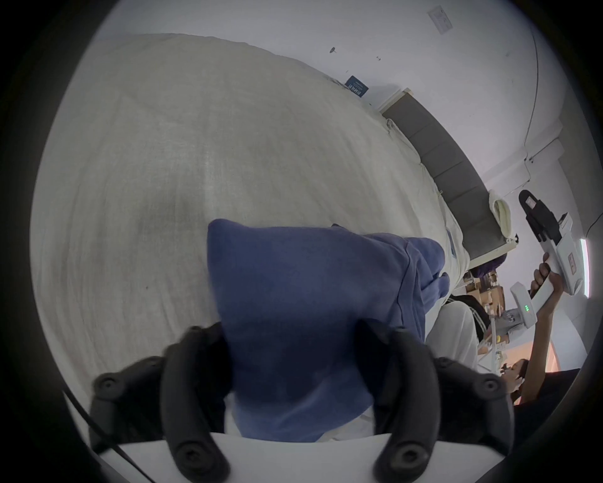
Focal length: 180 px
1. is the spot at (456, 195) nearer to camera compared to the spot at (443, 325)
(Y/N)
N
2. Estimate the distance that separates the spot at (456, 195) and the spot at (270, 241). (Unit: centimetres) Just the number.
103.1
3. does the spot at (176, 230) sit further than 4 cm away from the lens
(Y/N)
Y
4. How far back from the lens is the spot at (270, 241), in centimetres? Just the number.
10.4
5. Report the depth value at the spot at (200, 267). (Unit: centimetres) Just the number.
10.3
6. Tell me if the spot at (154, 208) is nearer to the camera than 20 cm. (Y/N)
Y
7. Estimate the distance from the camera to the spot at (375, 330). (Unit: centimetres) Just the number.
9.1
